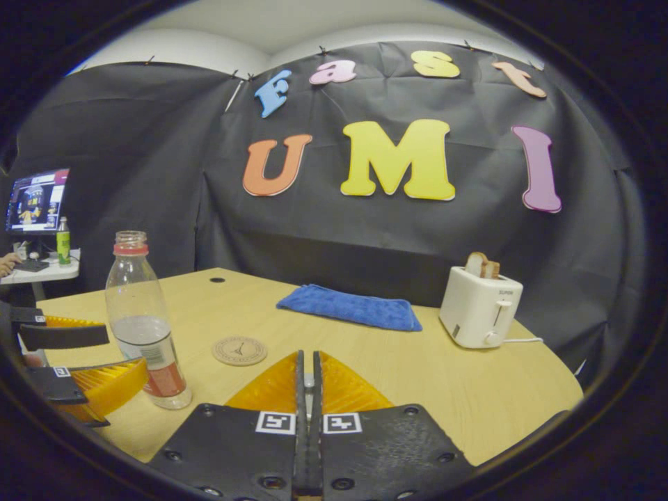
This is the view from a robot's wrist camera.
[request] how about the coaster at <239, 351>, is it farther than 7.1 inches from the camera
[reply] yes
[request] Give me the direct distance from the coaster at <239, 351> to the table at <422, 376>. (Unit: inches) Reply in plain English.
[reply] Approximately 12.1 inches.
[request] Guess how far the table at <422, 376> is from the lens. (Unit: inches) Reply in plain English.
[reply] Looks like 11.3 inches.
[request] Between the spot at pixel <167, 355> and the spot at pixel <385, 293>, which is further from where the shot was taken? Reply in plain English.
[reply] My answer is the spot at pixel <385, 293>.
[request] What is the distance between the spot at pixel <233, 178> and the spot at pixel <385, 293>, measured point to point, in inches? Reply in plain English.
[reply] 32.0 inches
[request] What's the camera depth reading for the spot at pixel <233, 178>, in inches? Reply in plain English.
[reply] Approximately 33.6 inches.
